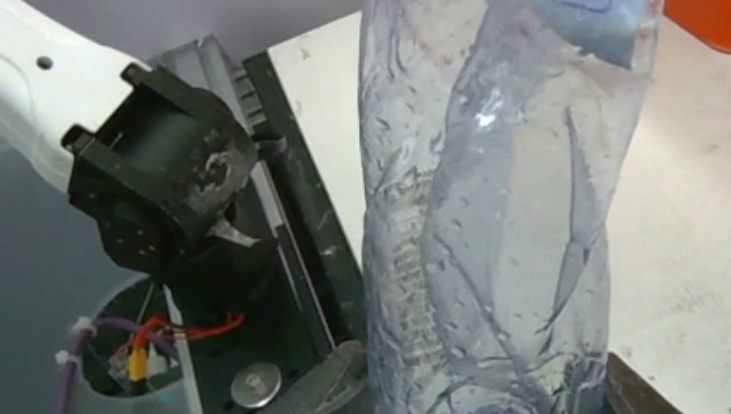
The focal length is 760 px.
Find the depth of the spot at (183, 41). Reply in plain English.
The z-distance from the camera to the spot at (183, 41) is 71.5 cm.
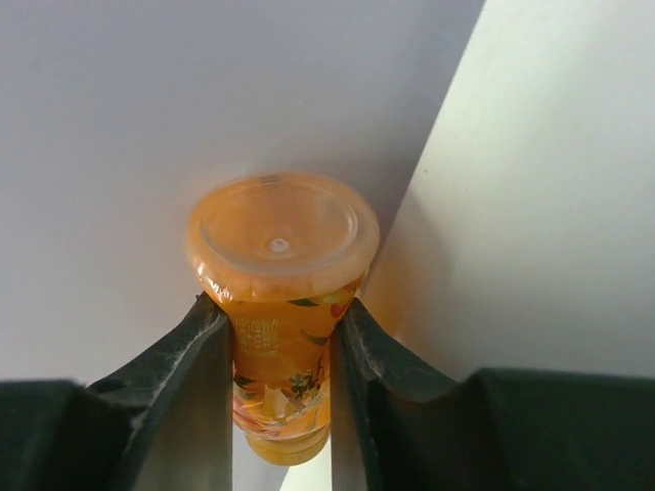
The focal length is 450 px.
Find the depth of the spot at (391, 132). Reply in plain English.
The z-distance from the camera to the spot at (391, 132) is 14.7 cm.
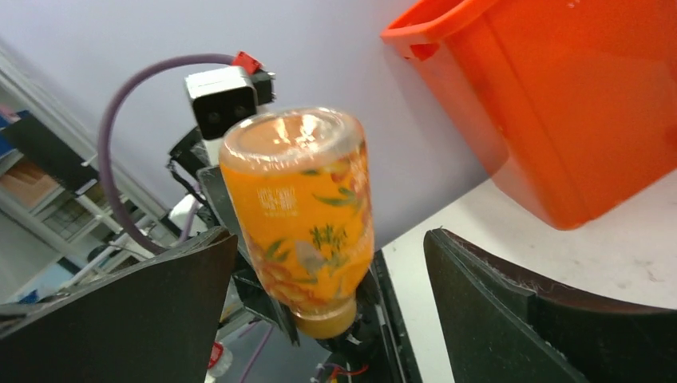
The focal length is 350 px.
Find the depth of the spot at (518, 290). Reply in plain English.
The z-distance from the camera to the spot at (518, 290) is 8.0 cm.
